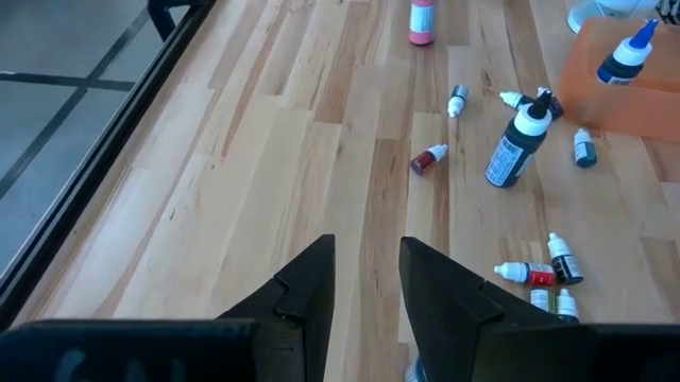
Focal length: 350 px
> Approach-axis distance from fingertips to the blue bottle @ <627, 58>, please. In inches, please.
10.6 in
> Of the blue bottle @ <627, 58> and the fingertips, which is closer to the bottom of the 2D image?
The fingertips
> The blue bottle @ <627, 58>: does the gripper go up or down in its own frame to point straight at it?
Up
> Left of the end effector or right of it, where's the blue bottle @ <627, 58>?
Right
